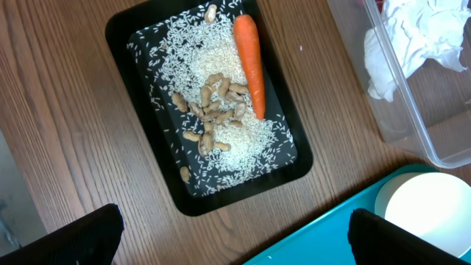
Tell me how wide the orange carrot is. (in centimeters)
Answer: 2.4 centimetres.
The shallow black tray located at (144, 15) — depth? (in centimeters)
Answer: 30.4 centimetres.
